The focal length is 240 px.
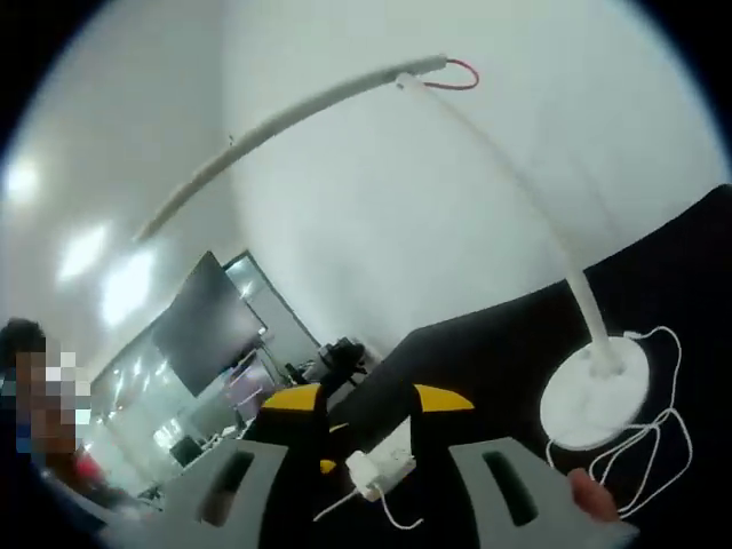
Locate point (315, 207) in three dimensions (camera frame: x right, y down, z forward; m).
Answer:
(-0.233, -0.308, 1.030)

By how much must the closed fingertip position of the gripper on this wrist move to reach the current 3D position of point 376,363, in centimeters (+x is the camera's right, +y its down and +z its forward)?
(5.4, 55.6, 152.4)

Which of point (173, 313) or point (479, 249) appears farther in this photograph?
point (173, 313)

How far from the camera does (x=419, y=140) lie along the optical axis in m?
0.490

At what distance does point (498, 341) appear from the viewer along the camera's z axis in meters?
0.437

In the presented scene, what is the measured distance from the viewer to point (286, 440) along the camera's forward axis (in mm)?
60

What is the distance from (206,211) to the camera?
1.806 m

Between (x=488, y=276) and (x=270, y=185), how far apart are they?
122.0 centimetres

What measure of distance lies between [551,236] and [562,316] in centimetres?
27.2

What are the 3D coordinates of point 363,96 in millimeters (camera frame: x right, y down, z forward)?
(-12, -470, 505)

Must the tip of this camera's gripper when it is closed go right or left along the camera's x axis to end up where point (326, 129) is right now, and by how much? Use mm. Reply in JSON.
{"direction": "left", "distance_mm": 145}

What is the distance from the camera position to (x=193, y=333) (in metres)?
0.776

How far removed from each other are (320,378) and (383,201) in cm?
124.3

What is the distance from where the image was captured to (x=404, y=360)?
0.752 meters

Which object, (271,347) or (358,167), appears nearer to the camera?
(358,167)

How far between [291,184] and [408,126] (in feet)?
2.451

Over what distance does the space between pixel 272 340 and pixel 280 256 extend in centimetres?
131.1

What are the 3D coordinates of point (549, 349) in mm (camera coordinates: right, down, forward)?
(285, 114, 290)

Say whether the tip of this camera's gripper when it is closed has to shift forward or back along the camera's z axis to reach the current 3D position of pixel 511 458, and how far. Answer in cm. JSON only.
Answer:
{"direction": "back", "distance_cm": 8.1}

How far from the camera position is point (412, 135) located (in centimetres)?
49.6

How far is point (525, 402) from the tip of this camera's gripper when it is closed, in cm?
26.0

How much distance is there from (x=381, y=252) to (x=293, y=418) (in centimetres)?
81.4

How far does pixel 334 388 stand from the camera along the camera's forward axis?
4.838 feet

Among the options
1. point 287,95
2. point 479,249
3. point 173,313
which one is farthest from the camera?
point 173,313

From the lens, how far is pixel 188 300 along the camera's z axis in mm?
758

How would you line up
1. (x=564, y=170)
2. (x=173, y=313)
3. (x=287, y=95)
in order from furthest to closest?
1. (x=173, y=313)
2. (x=287, y=95)
3. (x=564, y=170)

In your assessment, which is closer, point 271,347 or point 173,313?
point 173,313
